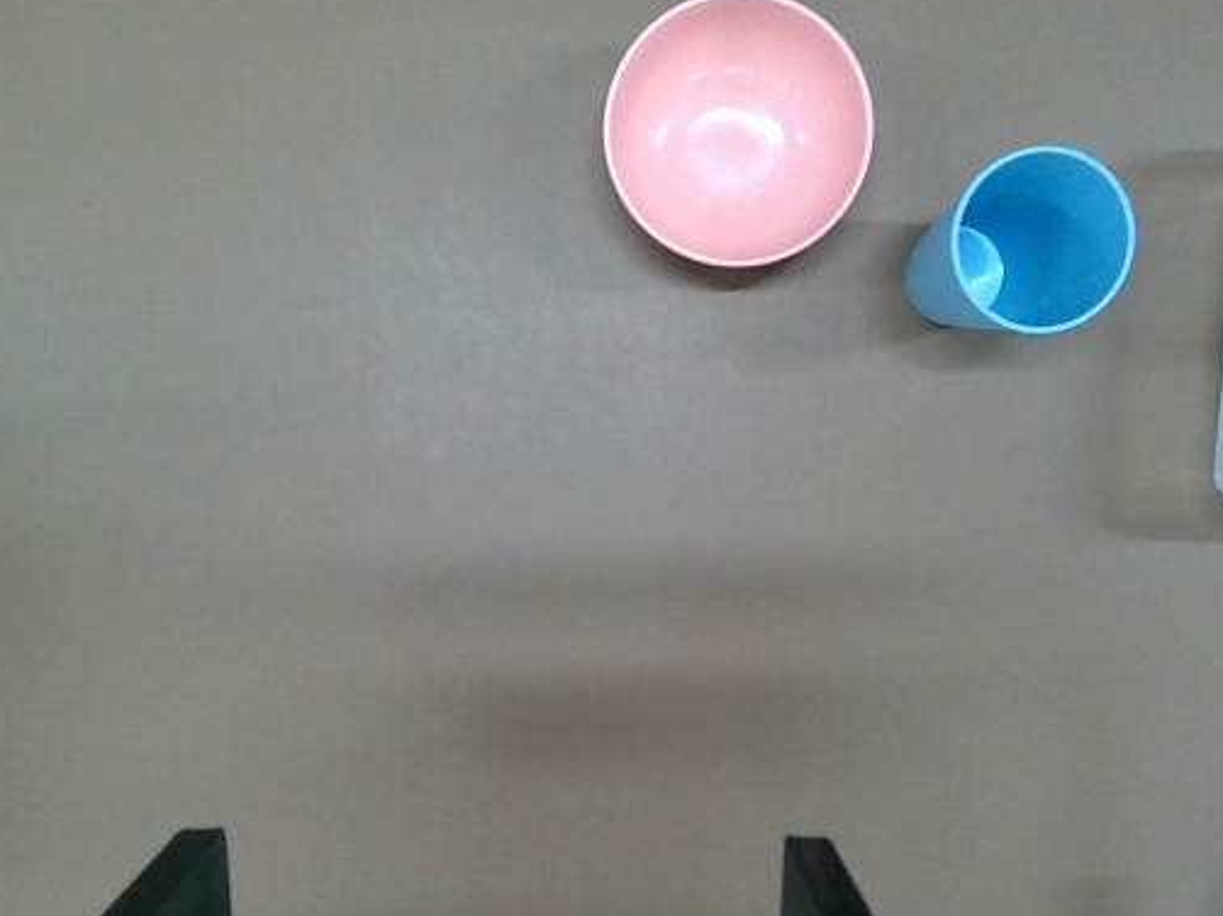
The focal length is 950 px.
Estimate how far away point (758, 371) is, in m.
0.54
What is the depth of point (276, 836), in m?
0.57
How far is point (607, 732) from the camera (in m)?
0.56
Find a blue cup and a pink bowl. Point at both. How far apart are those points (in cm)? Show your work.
Blue cup: pixel (1026, 242), depth: about 49.6 cm
Pink bowl: pixel (736, 127), depth: about 51.0 cm
Difference across the image: about 16.5 cm
Depth difference = 51.0 - 49.6 = 1.4 cm
Distance = sqrt(difference across the image^2 + depth difference^2) = sqrt(16.5^2 + 1.4^2) = 16.6 cm
